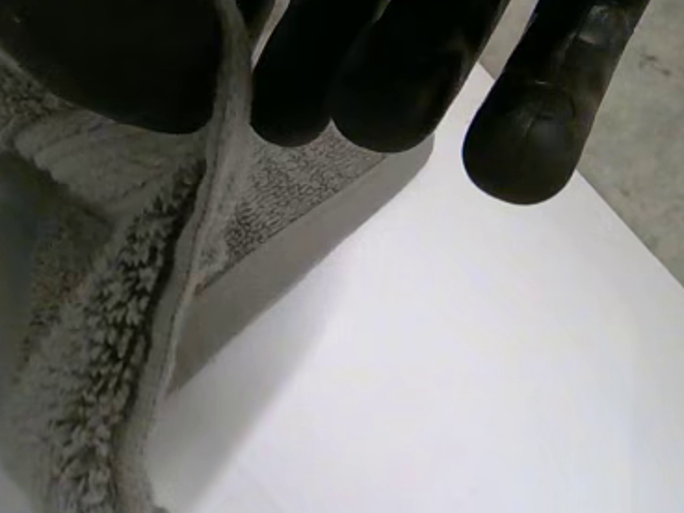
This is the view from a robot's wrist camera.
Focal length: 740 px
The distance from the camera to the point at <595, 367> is 0.446 meters.
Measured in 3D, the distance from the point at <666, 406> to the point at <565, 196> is 0.190 meters.
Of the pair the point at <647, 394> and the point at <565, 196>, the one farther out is the point at <565, 196>.
